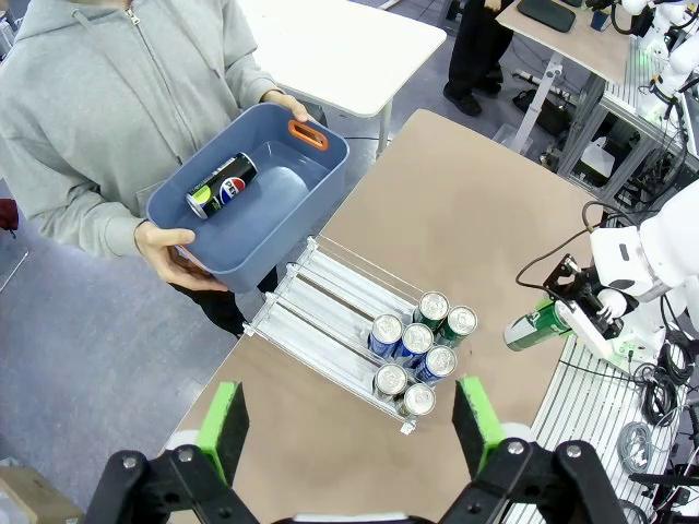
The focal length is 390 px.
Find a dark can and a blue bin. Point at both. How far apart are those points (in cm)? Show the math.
Dark can: at (387, 330), depth: about 63.5 cm
Blue bin: at (299, 158), depth: about 67.5 cm
Difference in the image plane: about 33.0 cm
Depth difference = 67.5 - 63.5 = 4.0 cm
Straight-line distance = sqrt(difference in the image plane^2 + depth difference^2) = sqrt(33.0^2 + 4.0^2) = 33.2 cm
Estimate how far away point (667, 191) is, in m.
1.45
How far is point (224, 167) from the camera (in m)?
0.60
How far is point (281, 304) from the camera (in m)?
0.79
